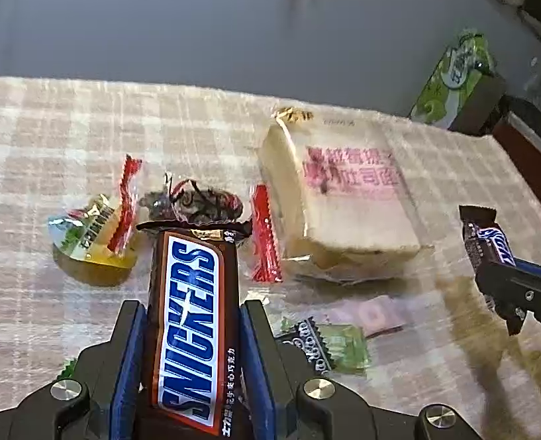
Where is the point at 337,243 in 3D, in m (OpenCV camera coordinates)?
(0.034, 0.012, 0.207)

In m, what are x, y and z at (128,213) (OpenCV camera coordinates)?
(-0.066, -0.003, 0.182)

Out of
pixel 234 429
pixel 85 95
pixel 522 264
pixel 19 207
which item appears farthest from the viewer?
pixel 85 95

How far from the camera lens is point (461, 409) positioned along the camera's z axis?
201mm

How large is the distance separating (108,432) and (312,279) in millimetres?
169

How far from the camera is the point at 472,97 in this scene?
846mm

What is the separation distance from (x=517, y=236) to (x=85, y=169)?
1.271ft

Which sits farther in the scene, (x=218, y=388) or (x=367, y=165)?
(x=367, y=165)

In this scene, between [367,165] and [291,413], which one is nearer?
[291,413]

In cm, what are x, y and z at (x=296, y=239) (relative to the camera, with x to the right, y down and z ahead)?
(1.3, 1.0, 20.7)

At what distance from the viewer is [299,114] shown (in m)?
0.26

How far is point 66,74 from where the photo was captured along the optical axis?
0.64 metres

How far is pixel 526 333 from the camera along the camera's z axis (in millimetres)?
265

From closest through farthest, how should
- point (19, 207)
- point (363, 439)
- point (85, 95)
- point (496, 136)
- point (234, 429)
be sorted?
point (363, 439), point (234, 429), point (19, 207), point (85, 95), point (496, 136)

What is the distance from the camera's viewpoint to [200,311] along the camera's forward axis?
0.11 metres

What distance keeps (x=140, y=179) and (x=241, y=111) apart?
0.14 metres

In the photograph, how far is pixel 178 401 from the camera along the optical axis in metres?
0.10

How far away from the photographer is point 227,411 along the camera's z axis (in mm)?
98

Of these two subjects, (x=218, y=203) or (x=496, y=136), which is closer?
(x=218, y=203)

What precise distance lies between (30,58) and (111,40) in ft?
0.50

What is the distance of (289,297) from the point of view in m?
0.21

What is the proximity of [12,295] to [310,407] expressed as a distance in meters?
0.14

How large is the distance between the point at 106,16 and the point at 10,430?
0.70 metres
